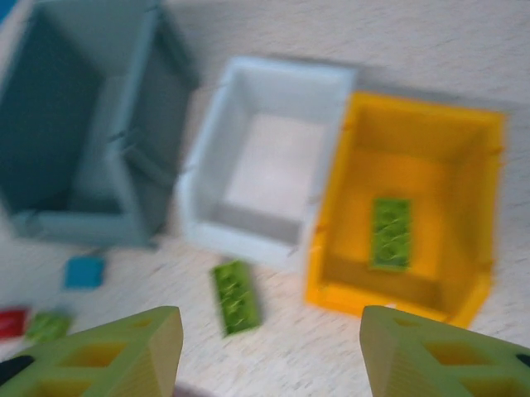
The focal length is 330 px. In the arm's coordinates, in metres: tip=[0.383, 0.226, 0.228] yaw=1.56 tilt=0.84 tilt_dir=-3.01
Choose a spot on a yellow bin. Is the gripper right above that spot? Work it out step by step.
Yellow bin: at (429, 155)
Going straight down, the gripper lands at: (308, 325)
Gap right in the image: about 0.125 m
Gap up in the image: about 0.153 m
Image right, in the arm's axes = (cos(yaw), sin(yaw)) = (cos(1.56), sin(1.56)) = (0.011, 1.000)
Image up, in the arm's axes = (-sin(yaw), cos(yaw)) = (-1.000, 0.011)
Move = gap right * image right + gap up * image up = 0.125 * (0.011, 1.000) + 0.153 * (-1.000, 0.011) = (-0.152, 0.127) m
Target = tip + move = (0.383, 0.226) + (-0.152, 0.127) = (0.231, 0.353) m
Distance to move = sqrt((-0.152)^2 + 0.127^2) = 0.198 m
Lined up (within 0.02 m)? 0.198 >= 0.02, so no
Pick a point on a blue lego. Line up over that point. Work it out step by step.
Blue lego: at (84, 275)
Going straight down, the gripper lands at: (308, 325)
Gap right in the image: about -0.224 m
Gap up in the image: about 0.051 m
Image right, in the arm's axes = (cos(yaw), sin(yaw)) = (cos(1.56), sin(1.56)) = (0.011, 1.000)
Image up, in the arm's axes = (-sin(yaw), cos(yaw)) = (-1.000, 0.011)
Move = gap right * image right + gap up * image up = -0.224 * (0.011, 1.000) + 0.051 * (-1.000, 0.011) = (-0.053, -0.223) m
Target = tip + move = (0.383, 0.226) + (-0.053, -0.223) = (0.330, 0.003) m
Distance to move = sqrt((-0.053)^2 + (-0.223)^2) = 0.229 m
Lined up already (within 0.02 m)? 0.229 >= 0.02, so no
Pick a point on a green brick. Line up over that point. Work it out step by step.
Green brick: at (236, 297)
Going straight down, the gripper lands at: (308, 325)
Gap right in the image: about -0.064 m
Gap up in the image: about 0.025 m
Image right, in the arm's axes = (cos(yaw), sin(yaw)) = (cos(1.56), sin(1.56)) = (0.011, 1.000)
Image up, in the arm's axes = (-sin(yaw), cos(yaw)) = (-1.000, 0.011)
Move = gap right * image right + gap up * image up = -0.064 * (0.011, 1.000) + 0.025 * (-1.000, 0.011) = (-0.026, -0.064) m
Target = tip + move = (0.383, 0.226) + (-0.026, -0.064) = (0.357, 0.162) m
Distance to move = sqrt((-0.026)^2 + (-0.064)^2) = 0.069 m
Lined up already (within 0.02 m)? 0.069 >= 0.02, so no
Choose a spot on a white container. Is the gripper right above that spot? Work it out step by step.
White container: at (252, 179)
Going straight down, the gripper lands at: (308, 325)
Gap right in the image: about -0.052 m
Gap up in the image: about 0.148 m
Image right, in the arm's axes = (cos(yaw), sin(yaw)) = (cos(1.56), sin(1.56)) = (0.011, 1.000)
Image up, in the arm's axes = (-sin(yaw), cos(yaw)) = (-1.000, 0.011)
Move = gap right * image right + gap up * image up = -0.052 * (0.011, 1.000) + 0.148 * (-1.000, 0.011) = (-0.149, -0.050) m
Target = tip + move = (0.383, 0.226) + (-0.149, -0.050) = (0.234, 0.176) m
Distance to move = sqrt((-0.149)^2 + (-0.050)^2) = 0.157 m
Lined up (within 0.02 m)? 0.157 >= 0.02, so no
